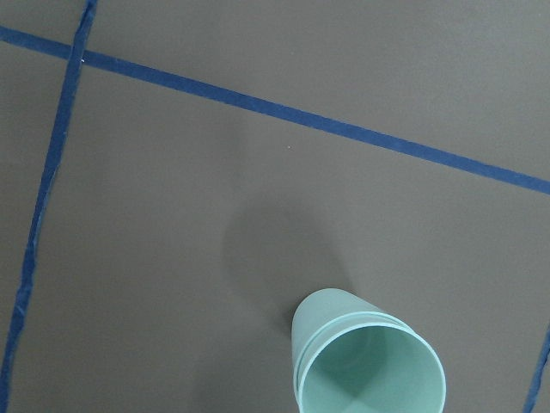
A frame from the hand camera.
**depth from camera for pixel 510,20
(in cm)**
It's 29.1 cm away.

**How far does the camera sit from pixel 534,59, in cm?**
It's roughly 29.5 cm from the lens.

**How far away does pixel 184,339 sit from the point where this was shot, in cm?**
It's 29.0 cm away.

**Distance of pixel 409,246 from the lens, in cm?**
29.9 cm or so.

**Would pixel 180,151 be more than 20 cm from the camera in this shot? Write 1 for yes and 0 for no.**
1

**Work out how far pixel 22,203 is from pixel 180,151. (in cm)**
Close to 11.4 cm.

